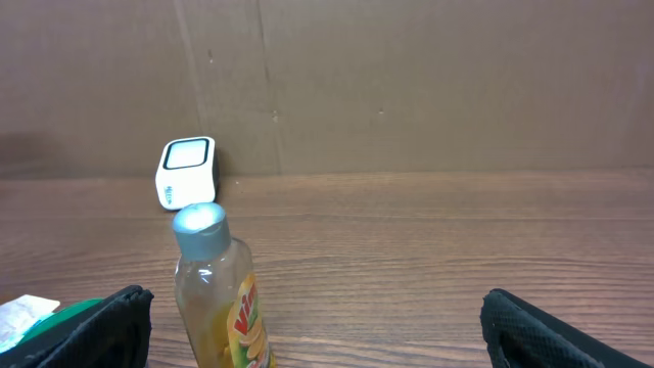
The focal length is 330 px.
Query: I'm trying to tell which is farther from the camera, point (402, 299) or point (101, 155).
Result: Point (101, 155).
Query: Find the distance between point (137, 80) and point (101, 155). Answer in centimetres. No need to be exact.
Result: About 20cm.
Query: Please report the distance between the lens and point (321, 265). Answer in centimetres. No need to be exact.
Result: About 40cm.
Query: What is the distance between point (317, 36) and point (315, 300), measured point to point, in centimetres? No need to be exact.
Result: About 41cm.
